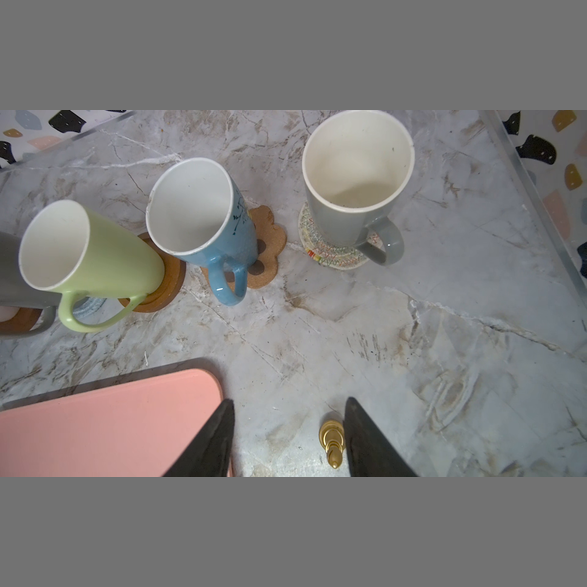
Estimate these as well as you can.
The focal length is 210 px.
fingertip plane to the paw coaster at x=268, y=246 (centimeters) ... 19.9
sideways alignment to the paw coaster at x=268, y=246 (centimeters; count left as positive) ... 2.3
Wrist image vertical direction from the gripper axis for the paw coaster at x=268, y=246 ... up
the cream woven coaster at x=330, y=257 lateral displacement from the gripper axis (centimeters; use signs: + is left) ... -5.2
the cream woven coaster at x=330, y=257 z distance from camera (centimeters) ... 24.8
